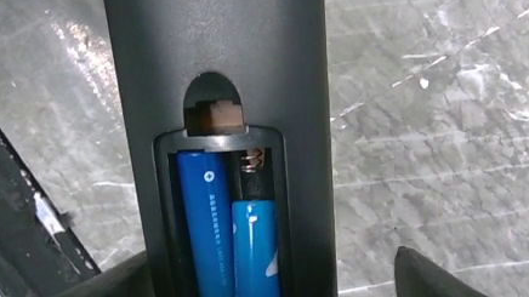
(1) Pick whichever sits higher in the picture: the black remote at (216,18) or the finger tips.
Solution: the black remote at (216,18)
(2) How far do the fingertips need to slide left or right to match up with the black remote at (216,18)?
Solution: 10 millimetres left
